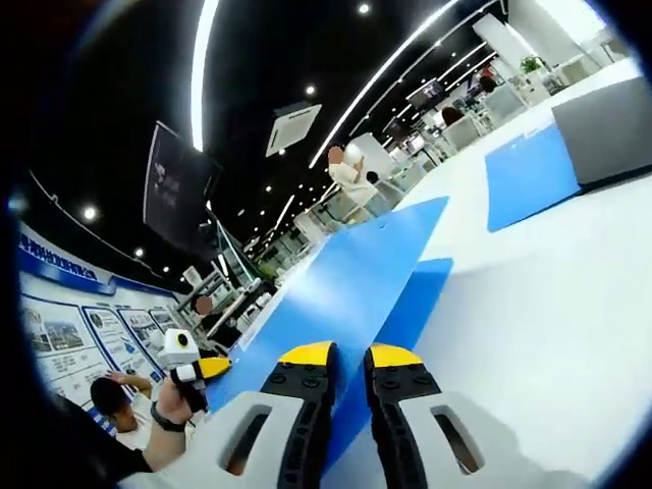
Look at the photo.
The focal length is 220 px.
How far away does the smooth white counter at 530,306 sit from the point where this was shot (inches)? Leave out the unit.
Answer: 4.2
How far away does the spot at 415,316 sit from the point where this was shot (inches)? Leave out the unit.
Answer: 8.2
How far away does the spot at 251,78 sit from the point where this was shot (inches)? Leave out the unit.
Answer: 70.8
How far away does the spot at 395,381 sit from the point where this was shot (inches)? Leave out the unit.
Answer: 3.0
How far away does the spot at 348,86 sit from the point where this was shot (inches)? Leave out the unit.
Answer: 127.4
How far away does the spot at 317,124 sit from the point where this was shot (inches)? Leave out the unit.
Answer: 151.4
Which one is closer to the lens, the spot at 489,98 or the spot at 484,301, in this image?
Answer: spot at 484,301
